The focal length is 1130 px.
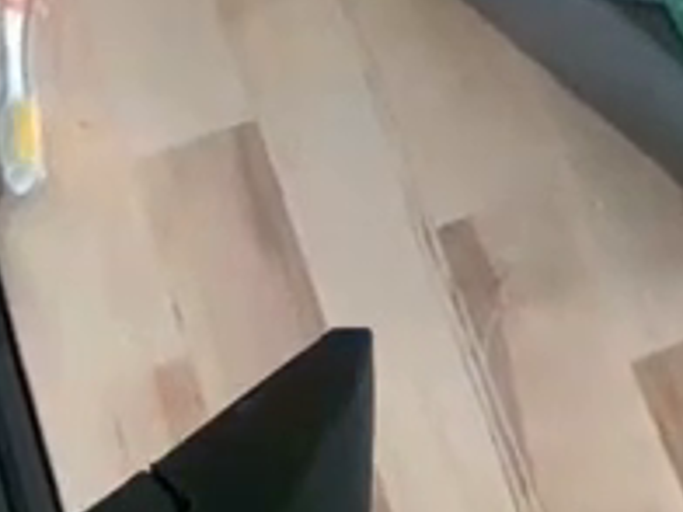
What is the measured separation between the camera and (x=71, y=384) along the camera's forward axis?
37.5 cm

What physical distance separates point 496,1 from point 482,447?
0.145 meters

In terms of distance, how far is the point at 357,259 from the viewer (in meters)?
0.377

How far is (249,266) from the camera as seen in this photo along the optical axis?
379mm

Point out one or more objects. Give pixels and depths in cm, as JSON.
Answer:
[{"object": "black frame rail", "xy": [5, 423], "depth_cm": 37.3}]

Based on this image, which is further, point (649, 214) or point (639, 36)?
point (649, 214)

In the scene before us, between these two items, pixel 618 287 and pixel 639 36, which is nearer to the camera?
pixel 639 36

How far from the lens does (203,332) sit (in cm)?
37.6

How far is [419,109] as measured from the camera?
0.387m

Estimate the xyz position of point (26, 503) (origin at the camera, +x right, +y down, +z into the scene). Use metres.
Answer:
(-0.096, 0.076, 0.367)

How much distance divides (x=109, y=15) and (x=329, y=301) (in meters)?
0.128

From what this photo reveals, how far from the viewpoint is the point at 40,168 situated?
384 mm

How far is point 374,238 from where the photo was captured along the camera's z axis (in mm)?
378

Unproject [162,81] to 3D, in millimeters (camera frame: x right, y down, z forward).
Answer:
(-61, -60, 394)

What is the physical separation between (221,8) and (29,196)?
91 mm

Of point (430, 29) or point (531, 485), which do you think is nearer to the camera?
point (531, 485)

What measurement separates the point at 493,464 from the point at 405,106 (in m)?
0.123

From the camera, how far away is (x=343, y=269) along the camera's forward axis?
377mm
